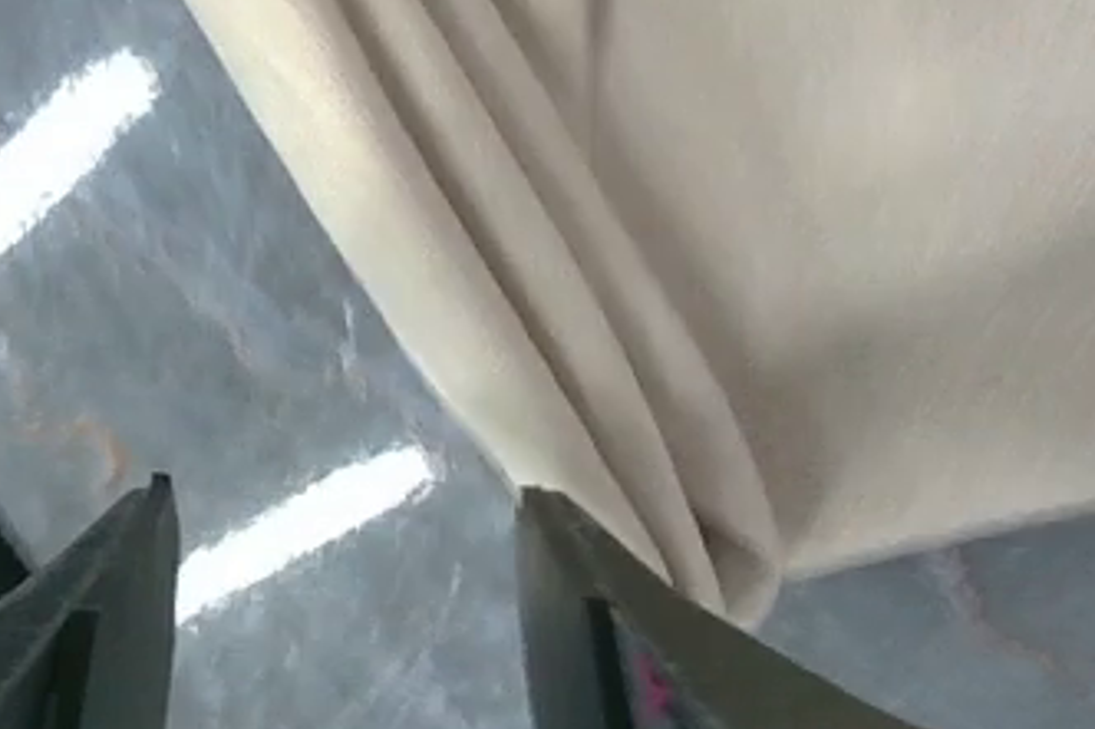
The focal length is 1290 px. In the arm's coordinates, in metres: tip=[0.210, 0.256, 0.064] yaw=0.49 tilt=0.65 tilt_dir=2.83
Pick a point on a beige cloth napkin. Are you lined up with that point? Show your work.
Beige cloth napkin: pixel (813, 4)
Going straight down, the gripper lands at: (464, 404)
Gap right in the picture ≈ 0.036 m
Gap up in the picture ≈ 0.052 m
Picture right, in the arm's axes = (cos(yaw), sin(yaw)) = (cos(0.49), sin(0.49)) = (0.882, 0.471)
Picture up, in the arm's axes = (-sin(yaw), cos(yaw)) = (-0.471, 0.882)
Move = gap right × picture right + gap up × picture up = 0.036 × (0.882, 0.471) + 0.052 × (-0.471, 0.882) = (0.007, 0.063) m
Target = tip + move = (0.210, 0.256) + (0.007, 0.063) = (0.217, 0.319) m
Length of the move = √(0.007² + 0.063²) = 0.063 m
Lined up (within 0.02 m)? 0.063 ≥ 0.02, so no
